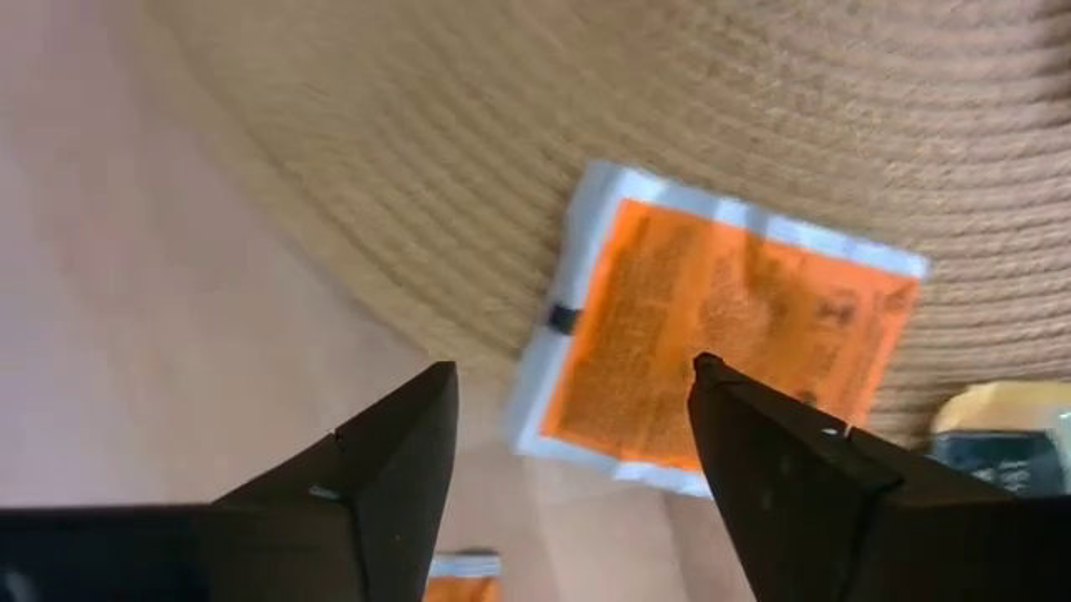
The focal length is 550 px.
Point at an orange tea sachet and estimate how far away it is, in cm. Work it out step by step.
Pixel: (712, 343)
Endpoints: (548, 301), (871, 401)
Apparent size = √((871 - 548)² + (401 - 301)²) = 338 px
Real size ≈ 7.4 cm
Depth = focal length × real size / apparent size = 550 × 7.4 / 338 = 12.0 cm
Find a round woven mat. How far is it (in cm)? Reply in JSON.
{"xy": [553, 134], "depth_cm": 11.4}
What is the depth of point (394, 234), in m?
0.119
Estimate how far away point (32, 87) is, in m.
0.115
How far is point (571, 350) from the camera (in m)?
0.119
